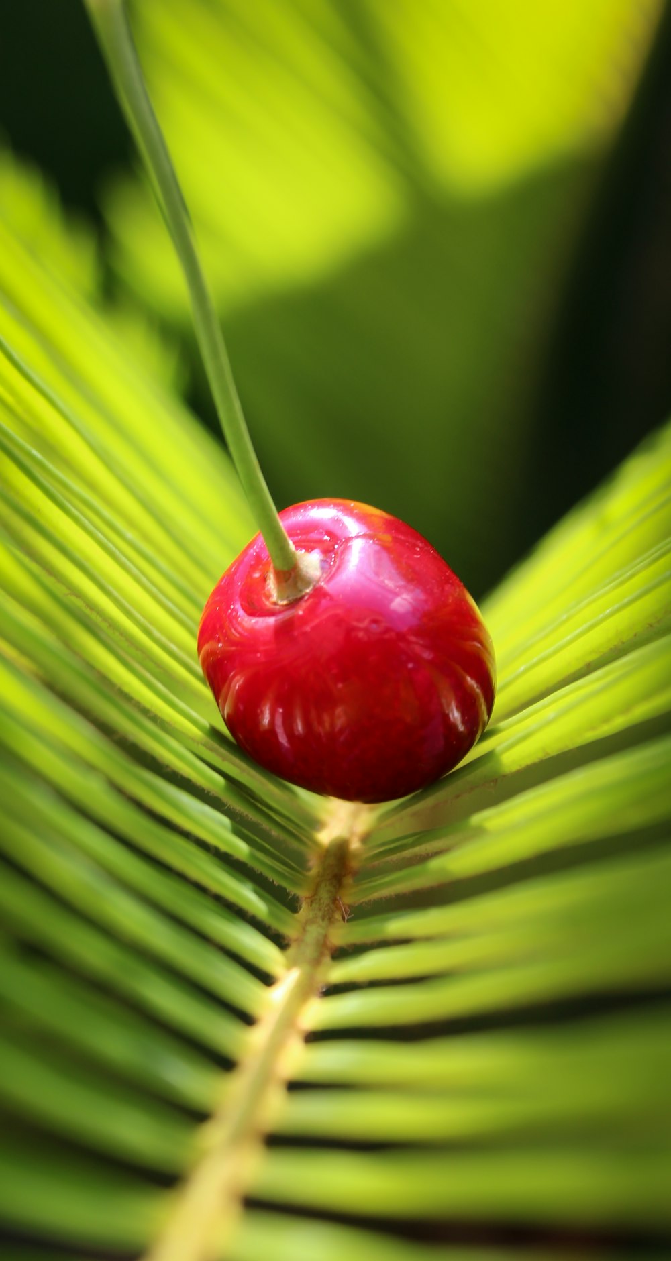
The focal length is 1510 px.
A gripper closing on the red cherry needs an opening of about two centimetres.
